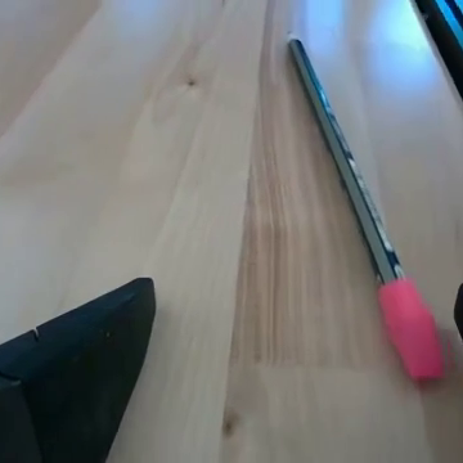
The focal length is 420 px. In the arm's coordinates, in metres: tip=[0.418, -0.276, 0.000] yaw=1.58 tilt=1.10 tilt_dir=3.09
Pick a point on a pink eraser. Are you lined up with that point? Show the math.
Pink eraser: at (407, 314)
Where the gripper would land if lowered straight down: (299, 322)
Offset right in the image ≈ 0.027 m
Offset up in the image ≈ -0.002 m
Image right, in the arm's axes = (cos(yaw), sin(yaw)) = (cos(1.58), sin(1.58)) = (-0.009, 1.000)
Image up, in the arm's axes = (-sin(yaw), cos(yaw)) = (-1.000, -0.009)
Move = offset right × image right + offset up × image up = 0.027 × (-0.009, 1.000) + (-0.002) × (-1.000, -0.009) = (0.002, 0.027) m
Goal = tip + move = (0.418, -0.276) + (0.002, 0.027) = (0.420, -0.249) m
Length of the move = √(0.002² + 0.027²) = 0.027 m
Lined up (within 0.02 m)? 0.027 ≥ 0.02, so no
